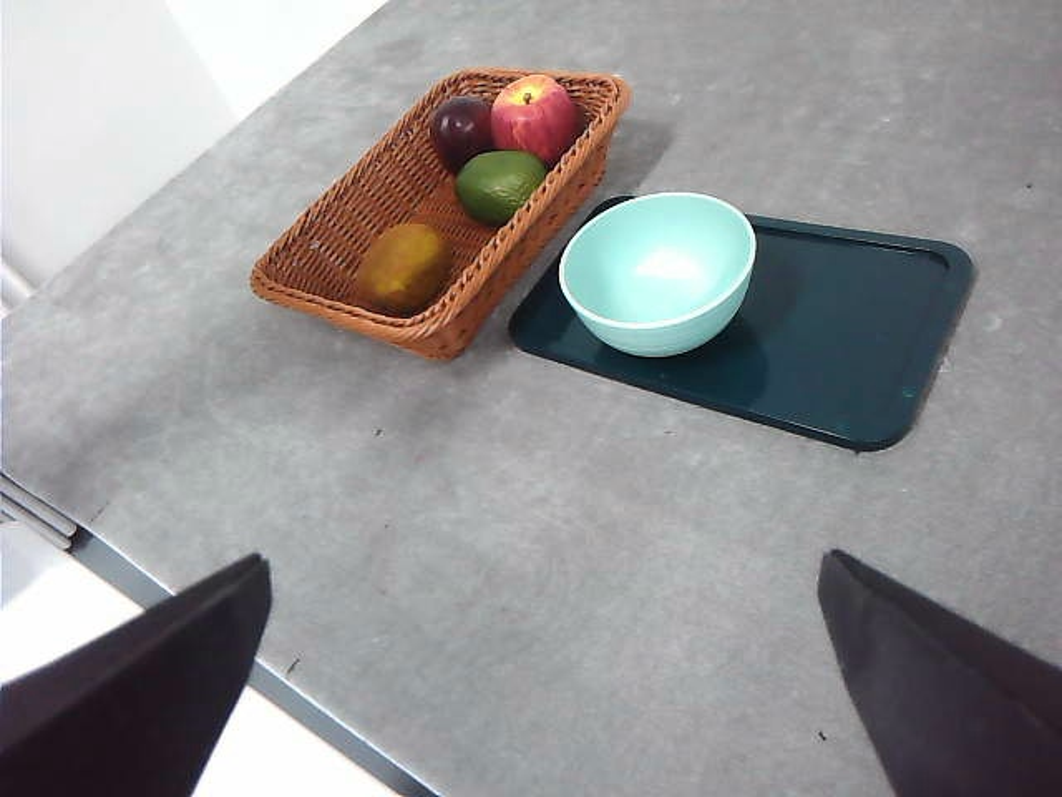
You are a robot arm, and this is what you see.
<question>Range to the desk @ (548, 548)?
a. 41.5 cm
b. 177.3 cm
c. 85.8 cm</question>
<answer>a</answer>
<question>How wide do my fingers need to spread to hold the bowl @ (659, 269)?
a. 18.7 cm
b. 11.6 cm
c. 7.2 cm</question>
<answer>b</answer>
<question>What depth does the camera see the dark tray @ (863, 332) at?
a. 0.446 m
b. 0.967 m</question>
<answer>a</answer>
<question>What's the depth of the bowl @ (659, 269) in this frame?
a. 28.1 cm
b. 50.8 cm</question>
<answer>b</answer>
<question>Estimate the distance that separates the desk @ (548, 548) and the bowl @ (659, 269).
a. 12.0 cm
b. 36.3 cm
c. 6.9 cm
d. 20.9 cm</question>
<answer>d</answer>
